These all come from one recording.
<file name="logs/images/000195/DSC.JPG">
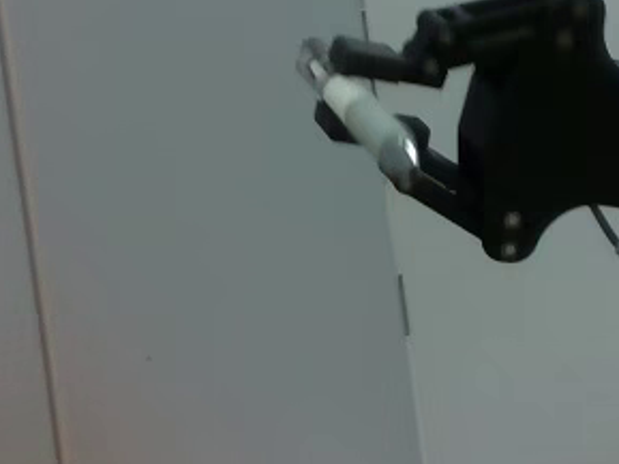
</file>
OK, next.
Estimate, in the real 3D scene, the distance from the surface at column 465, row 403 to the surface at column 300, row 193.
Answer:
about 22.5 centimeters
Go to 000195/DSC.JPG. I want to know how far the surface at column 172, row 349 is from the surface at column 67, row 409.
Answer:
about 9.0 centimeters
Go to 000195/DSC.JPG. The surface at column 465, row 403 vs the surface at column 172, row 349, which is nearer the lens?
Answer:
the surface at column 172, row 349
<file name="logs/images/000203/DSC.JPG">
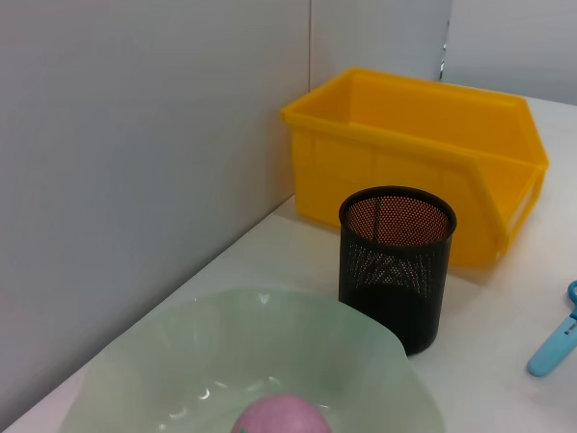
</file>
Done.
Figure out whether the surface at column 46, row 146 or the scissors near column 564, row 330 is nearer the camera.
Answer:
the surface at column 46, row 146
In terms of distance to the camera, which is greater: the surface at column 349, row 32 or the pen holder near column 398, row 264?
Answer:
the surface at column 349, row 32
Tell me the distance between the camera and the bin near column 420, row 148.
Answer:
about 48.2 centimeters
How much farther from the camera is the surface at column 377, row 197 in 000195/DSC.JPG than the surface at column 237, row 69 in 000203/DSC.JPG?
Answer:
41.1 centimeters
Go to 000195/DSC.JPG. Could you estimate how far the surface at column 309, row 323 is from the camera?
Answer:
about 80.2 centimeters
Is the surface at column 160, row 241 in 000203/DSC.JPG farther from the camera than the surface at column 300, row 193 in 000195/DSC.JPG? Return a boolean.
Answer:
false
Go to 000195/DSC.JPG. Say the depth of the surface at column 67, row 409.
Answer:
about 58.5 centimeters
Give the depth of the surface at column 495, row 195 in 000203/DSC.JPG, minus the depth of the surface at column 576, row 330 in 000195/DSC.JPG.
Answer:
-30.8 centimeters
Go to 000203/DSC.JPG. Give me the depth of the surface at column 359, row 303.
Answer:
about 43.0 centimeters
